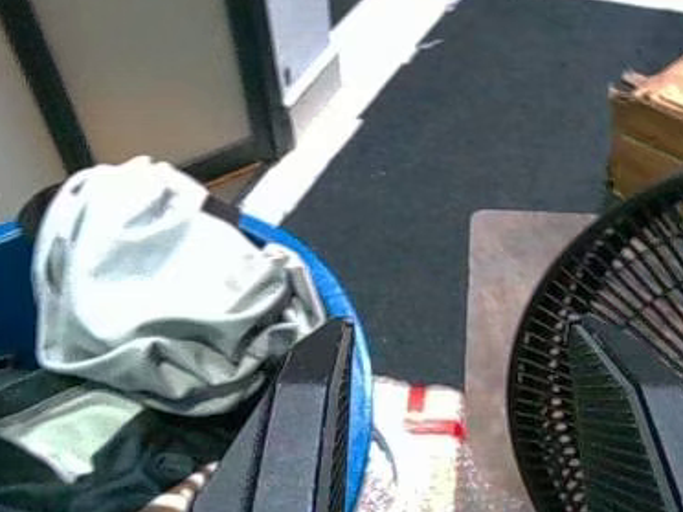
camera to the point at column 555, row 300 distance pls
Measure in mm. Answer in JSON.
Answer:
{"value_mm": 393}
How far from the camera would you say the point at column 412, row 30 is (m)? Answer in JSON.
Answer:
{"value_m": 1.45}
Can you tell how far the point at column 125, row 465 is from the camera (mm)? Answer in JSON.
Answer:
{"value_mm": 364}
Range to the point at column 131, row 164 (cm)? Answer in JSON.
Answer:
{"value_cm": 46}
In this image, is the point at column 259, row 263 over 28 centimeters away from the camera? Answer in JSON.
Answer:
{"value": true}
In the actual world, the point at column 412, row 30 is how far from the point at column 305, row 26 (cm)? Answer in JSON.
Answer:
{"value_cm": 33}
